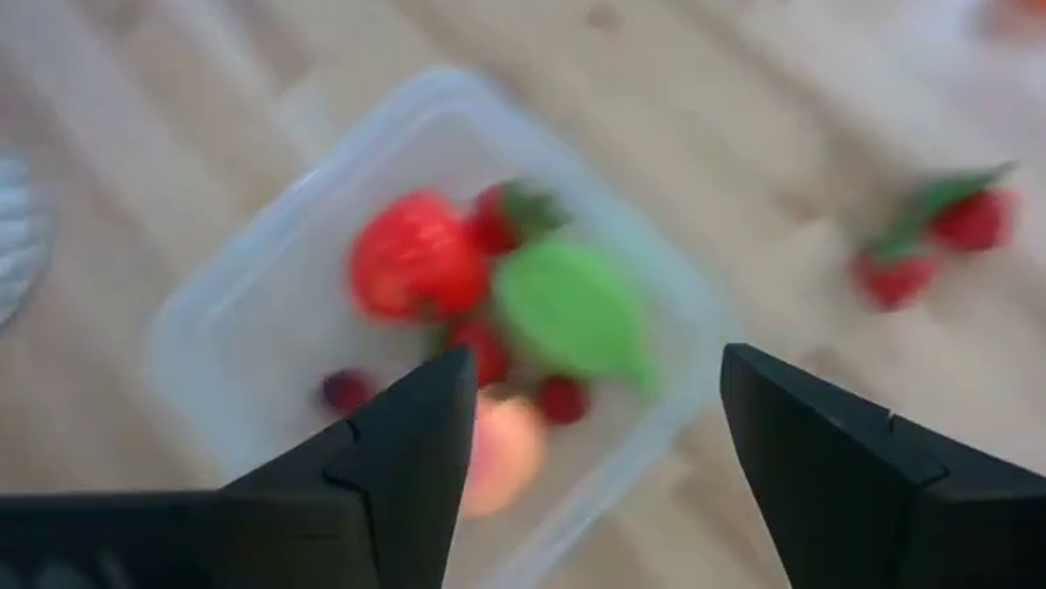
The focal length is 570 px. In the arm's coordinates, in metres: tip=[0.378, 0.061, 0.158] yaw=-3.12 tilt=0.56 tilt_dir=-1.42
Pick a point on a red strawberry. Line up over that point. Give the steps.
Red strawberry: pixel (565, 392)
Going straight down, the gripper lands at: (611, 377)
Error right in the picture ≈ -0.020 m
Error up in the picture ≈ -0.008 m
Picture right, in the arm's axes = (cos(yaw), sin(yaw)) = (cos(-3.12), sin(-3.12)) = (-1.000, -0.022)
Picture up, in the arm's axes = (-sin(yaw), cos(yaw)) = (0.022, -1.000)
Move = error right * picture right + error up * picture up = -0.020 * (-1.000, -0.022) + (-0.008) * (0.022, -1.000) = (0.020, 0.008) m
Target = tip + move = (0.378, 0.061) + (0.020, 0.008) = (0.398, 0.069) m
Distance to move = sqrt(0.020^2 + 0.008^2) = 0.022 m
Already lined up (within 0.02 m)? 0.022 >= 0.02, so no
